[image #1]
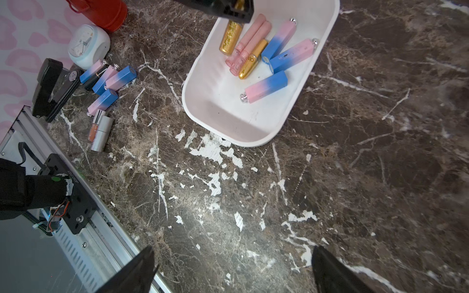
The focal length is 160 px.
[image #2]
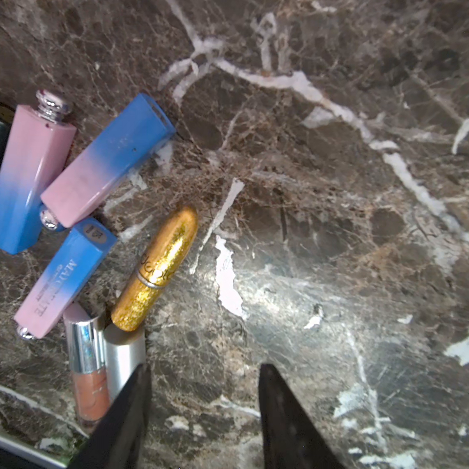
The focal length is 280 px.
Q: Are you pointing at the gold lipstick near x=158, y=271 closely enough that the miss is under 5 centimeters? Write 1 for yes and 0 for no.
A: 1
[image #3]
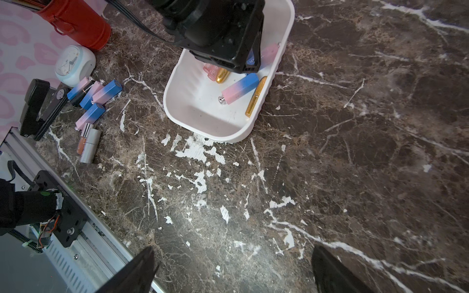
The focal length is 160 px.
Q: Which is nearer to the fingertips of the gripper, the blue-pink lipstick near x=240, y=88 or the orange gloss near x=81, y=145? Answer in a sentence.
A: Considering the blue-pink lipstick near x=240, y=88 and the orange gloss near x=81, y=145, the one nearest the gripper tips turns out to be the blue-pink lipstick.
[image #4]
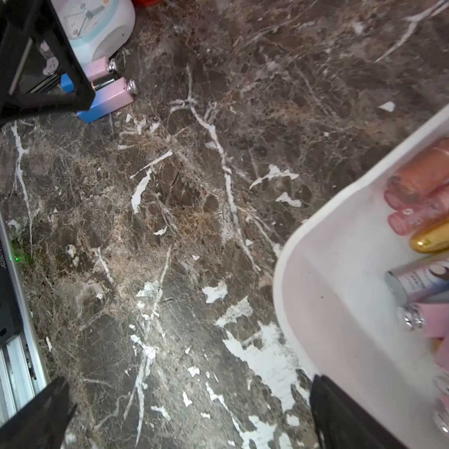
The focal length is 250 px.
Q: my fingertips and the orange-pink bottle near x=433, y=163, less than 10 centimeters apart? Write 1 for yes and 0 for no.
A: 0
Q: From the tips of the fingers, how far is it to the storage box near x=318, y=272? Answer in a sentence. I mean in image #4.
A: Measured at the fingertips, my distance to the storage box near x=318, y=272 is 15.5 centimeters.
